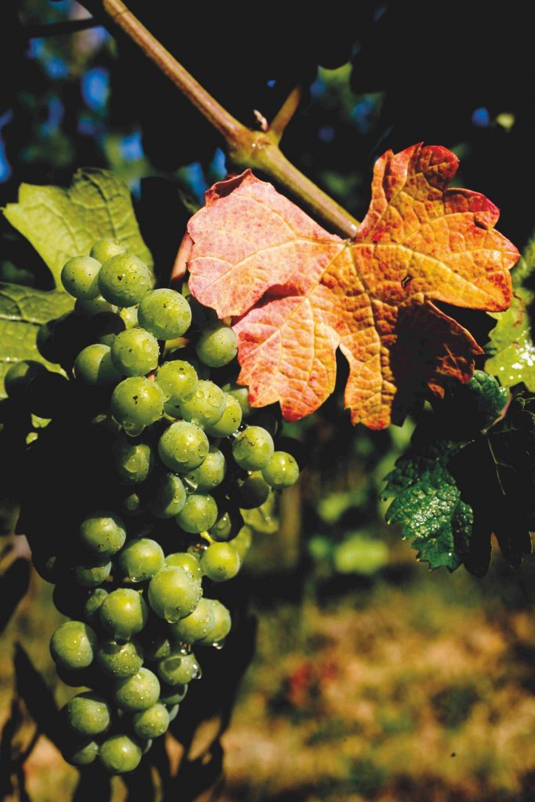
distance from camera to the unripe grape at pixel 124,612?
7.7 inches.

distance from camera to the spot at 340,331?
8.4 inches.

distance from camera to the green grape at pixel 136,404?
7.2 inches.

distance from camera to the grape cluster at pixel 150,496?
7.9 inches.

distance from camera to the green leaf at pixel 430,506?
8.5 inches.

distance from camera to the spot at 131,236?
9.6 inches.

